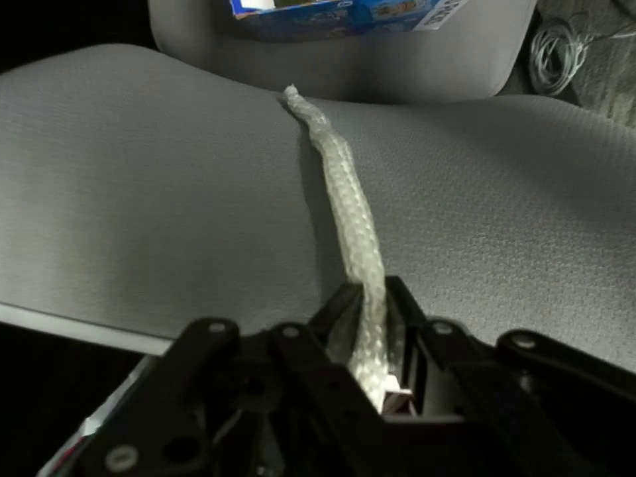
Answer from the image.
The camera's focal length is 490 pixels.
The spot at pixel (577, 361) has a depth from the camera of 4.6 inches.
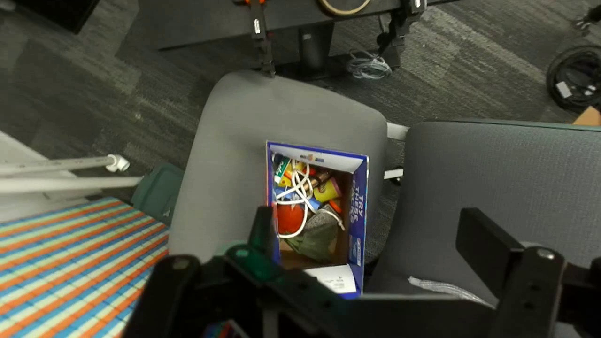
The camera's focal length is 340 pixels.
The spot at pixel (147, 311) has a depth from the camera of 3.4 inches.
